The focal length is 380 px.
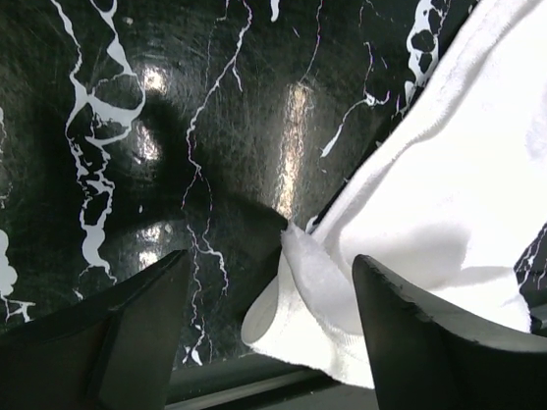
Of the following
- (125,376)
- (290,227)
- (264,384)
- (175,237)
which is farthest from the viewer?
(264,384)

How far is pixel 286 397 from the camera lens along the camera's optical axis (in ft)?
0.802

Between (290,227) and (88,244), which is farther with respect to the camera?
(290,227)

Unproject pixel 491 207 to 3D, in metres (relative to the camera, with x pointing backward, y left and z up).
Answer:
(-0.267, -0.154, -0.002)

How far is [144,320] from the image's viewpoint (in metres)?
0.100

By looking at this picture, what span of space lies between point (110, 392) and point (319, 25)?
0.163 meters

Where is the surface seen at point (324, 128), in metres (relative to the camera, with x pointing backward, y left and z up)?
(-0.192, -0.026, 0.038)

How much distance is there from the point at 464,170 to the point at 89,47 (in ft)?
0.709

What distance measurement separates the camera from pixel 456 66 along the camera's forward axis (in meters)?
0.214

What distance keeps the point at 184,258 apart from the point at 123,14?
9.0 cm

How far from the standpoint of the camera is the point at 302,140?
189 mm

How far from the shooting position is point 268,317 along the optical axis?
19.3cm

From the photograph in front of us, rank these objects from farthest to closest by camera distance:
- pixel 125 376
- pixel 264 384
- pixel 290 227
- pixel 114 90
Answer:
1. pixel 264 384
2. pixel 290 227
3. pixel 114 90
4. pixel 125 376

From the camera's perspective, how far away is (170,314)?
122 mm

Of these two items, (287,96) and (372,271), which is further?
(287,96)

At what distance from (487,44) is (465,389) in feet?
0.719

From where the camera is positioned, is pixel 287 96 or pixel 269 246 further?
pixel 269 246

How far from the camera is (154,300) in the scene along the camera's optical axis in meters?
0.107

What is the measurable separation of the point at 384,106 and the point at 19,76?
0.536 ft

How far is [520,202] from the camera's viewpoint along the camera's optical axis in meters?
0.281

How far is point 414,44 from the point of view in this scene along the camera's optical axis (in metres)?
0.201

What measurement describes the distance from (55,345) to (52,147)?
10.2cm

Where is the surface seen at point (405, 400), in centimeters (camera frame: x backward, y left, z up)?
(-9.2, -3.2, -4.8)
